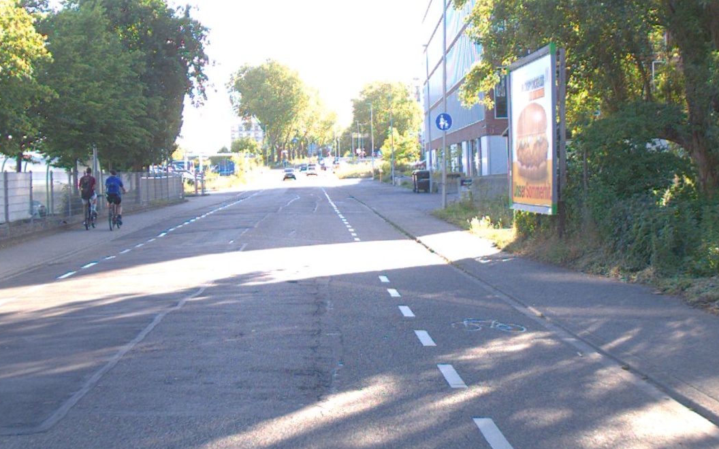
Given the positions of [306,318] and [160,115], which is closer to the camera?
[306,318]

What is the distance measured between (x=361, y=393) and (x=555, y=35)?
13.5 metres

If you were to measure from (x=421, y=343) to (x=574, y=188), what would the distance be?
9.49 meters

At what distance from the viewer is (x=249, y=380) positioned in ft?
27.0

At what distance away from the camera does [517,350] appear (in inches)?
392

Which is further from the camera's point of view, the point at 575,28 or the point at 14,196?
the point at 14,196

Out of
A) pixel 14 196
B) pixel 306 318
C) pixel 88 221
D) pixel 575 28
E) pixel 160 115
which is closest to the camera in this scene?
pixel 306 318

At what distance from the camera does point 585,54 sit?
19.9 metres

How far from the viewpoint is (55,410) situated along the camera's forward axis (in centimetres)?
716

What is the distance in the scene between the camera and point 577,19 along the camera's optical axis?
20.2m

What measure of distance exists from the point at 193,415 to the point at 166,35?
155 ft

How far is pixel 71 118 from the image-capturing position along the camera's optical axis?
33.8m

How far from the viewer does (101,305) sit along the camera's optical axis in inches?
535

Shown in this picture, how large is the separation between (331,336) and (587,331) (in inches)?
103

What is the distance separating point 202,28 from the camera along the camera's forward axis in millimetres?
52714

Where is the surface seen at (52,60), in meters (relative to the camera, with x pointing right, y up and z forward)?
(-9.13, 4.64, 32.28)

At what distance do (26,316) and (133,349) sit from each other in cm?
394

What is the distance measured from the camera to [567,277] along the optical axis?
16.3 meters

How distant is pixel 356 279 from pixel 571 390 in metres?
8.81

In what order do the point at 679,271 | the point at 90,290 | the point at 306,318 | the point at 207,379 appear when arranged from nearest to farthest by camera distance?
the point at 207,379, the point at 306,318, the point at 679,271, the point at 90,290

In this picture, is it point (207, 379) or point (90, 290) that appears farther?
point (90, 290)

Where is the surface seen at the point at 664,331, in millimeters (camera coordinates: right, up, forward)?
(2921, -974, 10644)

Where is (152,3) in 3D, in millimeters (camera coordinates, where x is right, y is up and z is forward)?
(-10029, 10246, 52774)
